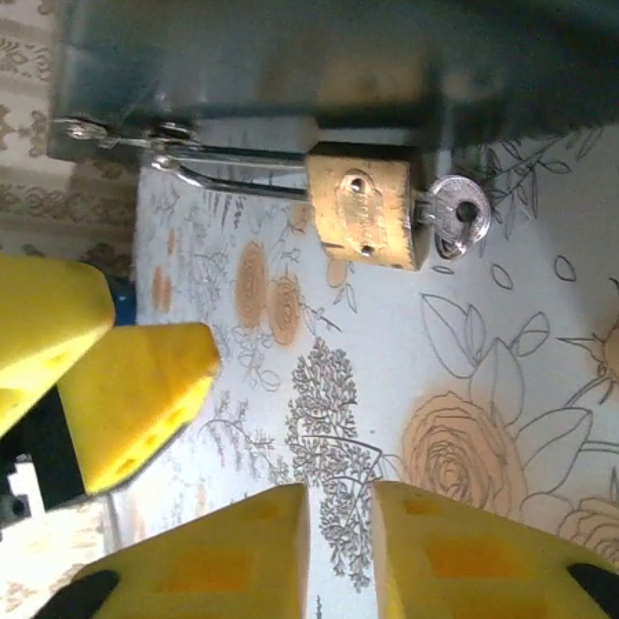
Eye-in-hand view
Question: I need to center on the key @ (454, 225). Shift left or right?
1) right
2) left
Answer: 1) right

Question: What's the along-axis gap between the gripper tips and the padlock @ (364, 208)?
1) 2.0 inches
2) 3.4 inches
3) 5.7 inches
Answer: 1) 2.0 inches

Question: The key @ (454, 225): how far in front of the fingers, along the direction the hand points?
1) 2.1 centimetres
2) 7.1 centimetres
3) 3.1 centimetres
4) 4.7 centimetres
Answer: 4) 4.7 centimetres

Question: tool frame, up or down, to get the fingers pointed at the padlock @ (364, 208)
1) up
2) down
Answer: 1) up

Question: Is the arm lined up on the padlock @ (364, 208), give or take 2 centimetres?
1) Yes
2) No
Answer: 2) No

